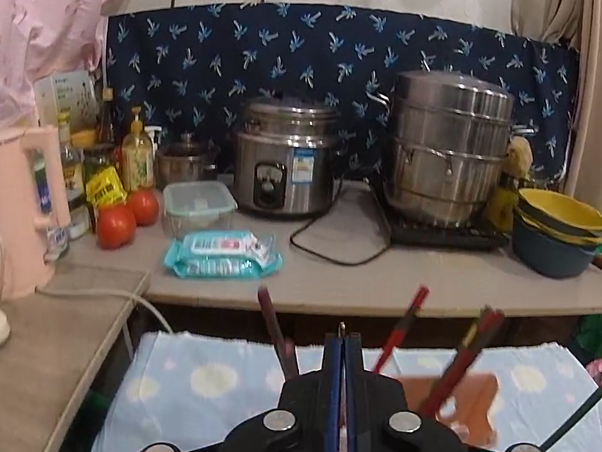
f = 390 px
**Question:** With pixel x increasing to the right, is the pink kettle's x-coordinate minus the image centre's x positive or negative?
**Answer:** Negative.

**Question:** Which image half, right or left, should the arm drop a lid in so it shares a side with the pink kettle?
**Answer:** Left.

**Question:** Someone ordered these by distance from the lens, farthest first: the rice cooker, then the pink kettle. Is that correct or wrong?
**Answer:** Correct.

